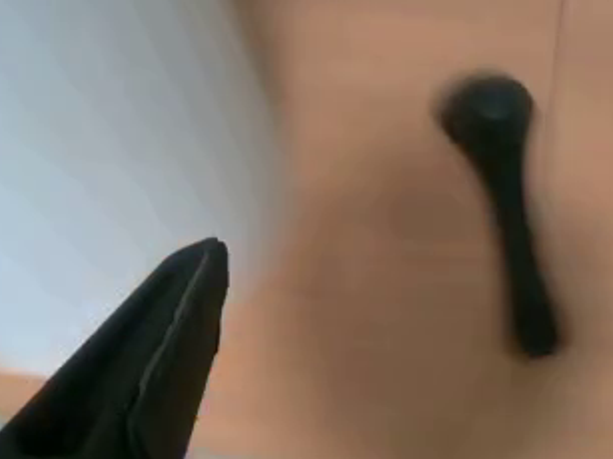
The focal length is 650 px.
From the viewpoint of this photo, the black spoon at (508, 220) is 0.266 metres away.
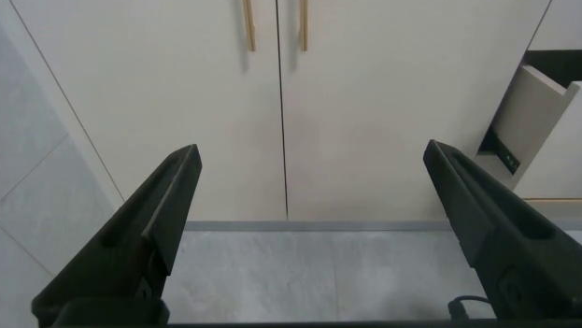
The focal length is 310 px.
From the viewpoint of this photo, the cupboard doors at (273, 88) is 0.521 metres away.
